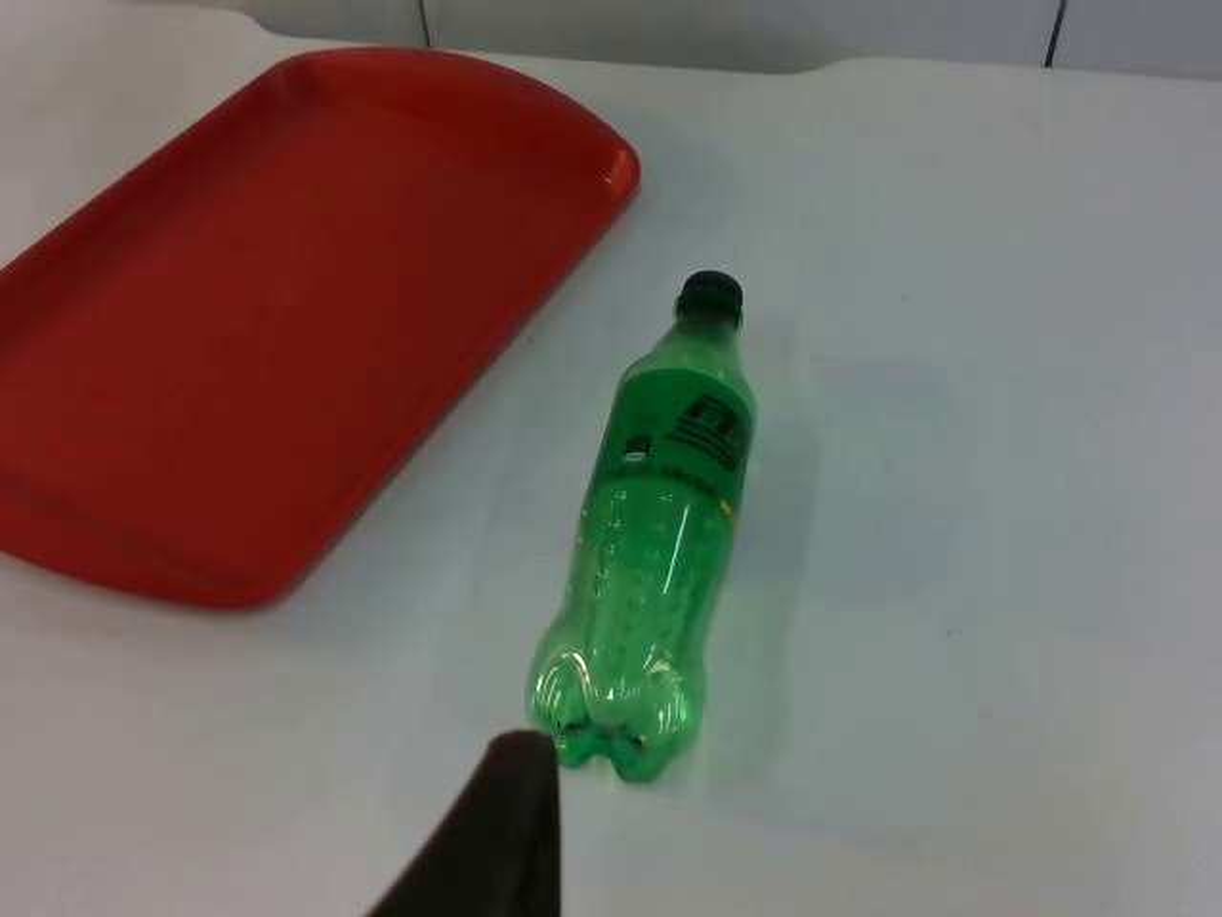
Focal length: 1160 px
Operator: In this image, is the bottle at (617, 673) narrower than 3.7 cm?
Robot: No
